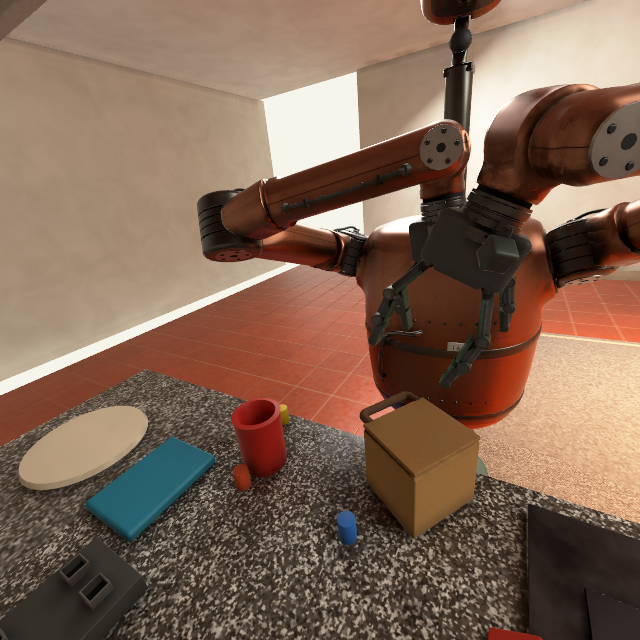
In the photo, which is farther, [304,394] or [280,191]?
[304,394]

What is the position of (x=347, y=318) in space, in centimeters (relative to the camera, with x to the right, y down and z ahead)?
(33.0, -1.8, 387.6)

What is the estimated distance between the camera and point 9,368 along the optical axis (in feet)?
10.758

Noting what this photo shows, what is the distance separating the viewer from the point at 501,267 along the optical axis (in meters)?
0.281

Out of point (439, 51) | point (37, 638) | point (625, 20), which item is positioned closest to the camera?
point (37, 638)

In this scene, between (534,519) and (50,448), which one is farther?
(50,448)

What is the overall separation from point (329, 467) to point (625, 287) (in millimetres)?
4973

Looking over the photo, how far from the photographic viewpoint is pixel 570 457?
171.9 centimetres

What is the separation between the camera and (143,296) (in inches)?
173.14

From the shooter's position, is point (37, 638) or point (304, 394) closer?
point (37, 638)

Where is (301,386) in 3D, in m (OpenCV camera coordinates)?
(-0.151, 0.541, 2.629)

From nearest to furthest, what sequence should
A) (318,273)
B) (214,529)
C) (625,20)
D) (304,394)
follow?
(214,529) < (304,394) < (625,20) < (318,273)

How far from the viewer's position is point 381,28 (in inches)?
142.13

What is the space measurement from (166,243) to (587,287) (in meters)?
5.606

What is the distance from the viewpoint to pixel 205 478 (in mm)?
671

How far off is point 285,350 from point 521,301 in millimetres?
2756

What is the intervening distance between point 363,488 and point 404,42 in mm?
5206

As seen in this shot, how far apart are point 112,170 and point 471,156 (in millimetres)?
4677

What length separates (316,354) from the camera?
3.111 meters

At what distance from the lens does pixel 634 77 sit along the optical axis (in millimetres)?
3507

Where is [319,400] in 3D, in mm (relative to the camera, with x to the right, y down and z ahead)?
(-4, 606, 2432)

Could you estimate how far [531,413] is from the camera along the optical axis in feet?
6.737

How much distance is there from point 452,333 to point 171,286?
4799 millimetres
